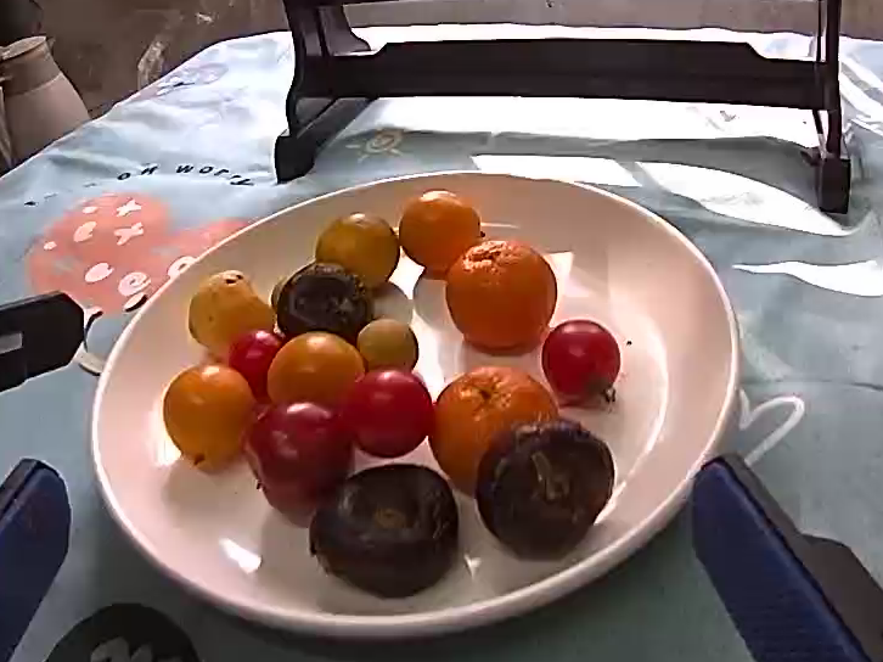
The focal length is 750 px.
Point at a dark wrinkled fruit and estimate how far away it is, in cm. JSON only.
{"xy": [383, 531], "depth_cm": 21.6}
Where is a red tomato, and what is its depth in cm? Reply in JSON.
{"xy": [579, 355], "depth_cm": 26.7}
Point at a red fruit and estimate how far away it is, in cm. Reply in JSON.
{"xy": [391, 410], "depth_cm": 23.9}
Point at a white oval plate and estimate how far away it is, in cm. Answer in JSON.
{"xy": [626, 267], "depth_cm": 32.3}
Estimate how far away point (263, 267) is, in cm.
37.6
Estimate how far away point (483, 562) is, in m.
0.221
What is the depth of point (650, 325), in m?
0.298
